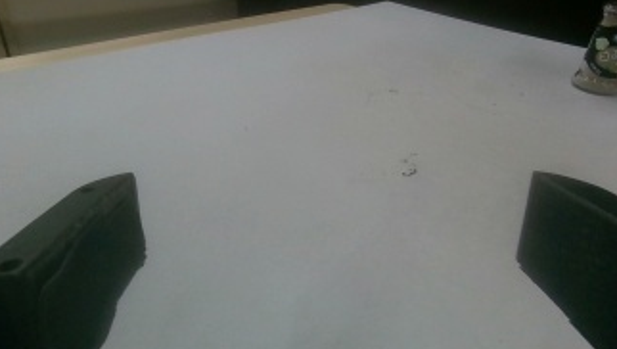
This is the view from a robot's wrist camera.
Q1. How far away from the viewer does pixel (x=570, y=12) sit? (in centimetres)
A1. Close to 64.9 centimetres.

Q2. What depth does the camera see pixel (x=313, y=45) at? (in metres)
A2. Depth: 0.466 metres.

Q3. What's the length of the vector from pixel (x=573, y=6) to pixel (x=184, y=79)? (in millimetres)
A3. Approximately 616 millimetres.

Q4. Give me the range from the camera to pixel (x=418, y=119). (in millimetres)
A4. About 326 millimetres from the camera.

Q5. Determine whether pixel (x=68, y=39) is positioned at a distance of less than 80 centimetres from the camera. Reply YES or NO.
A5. NO

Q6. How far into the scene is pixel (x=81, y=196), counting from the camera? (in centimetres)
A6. Roughly 7.5 centimetres.

